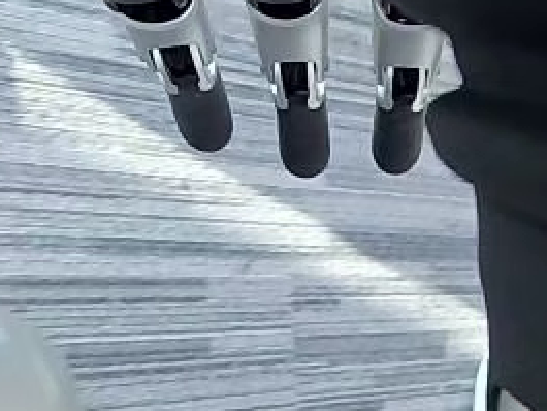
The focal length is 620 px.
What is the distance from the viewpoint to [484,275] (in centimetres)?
7.4

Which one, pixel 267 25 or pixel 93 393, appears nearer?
pixel 267 25

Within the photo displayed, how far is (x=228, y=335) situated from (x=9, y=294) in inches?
6.58

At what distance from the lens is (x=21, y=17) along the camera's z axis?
22.25 inches

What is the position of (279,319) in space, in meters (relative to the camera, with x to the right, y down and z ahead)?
(0.007, 0.107, 0.593)

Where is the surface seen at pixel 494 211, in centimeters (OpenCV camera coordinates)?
(2.4, 0.1, 6.6)

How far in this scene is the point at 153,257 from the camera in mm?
565

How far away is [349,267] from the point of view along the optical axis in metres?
0.630

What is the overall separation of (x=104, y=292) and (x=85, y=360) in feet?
0.179

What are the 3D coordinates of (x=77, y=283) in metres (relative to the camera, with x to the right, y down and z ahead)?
(-0.149, 0.064, 0.541)

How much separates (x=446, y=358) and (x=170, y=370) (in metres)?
0.288

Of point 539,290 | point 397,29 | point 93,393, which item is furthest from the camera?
point 93,393

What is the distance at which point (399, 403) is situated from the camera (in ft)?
2.040

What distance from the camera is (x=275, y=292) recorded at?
598mm

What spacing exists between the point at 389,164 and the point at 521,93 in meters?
0.123

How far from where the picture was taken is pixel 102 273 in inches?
21.61

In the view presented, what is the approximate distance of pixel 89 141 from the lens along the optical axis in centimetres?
56.5

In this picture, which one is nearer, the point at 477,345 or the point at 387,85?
the point at 387,85

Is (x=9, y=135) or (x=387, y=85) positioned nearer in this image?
(x=387, y=85)

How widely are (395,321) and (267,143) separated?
222 mm

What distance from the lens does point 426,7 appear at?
6.7 centimetres

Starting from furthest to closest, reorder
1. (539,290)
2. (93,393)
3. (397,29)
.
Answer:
(93,393), (397,29), (539,290)

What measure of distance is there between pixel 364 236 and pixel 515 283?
0.581 metres
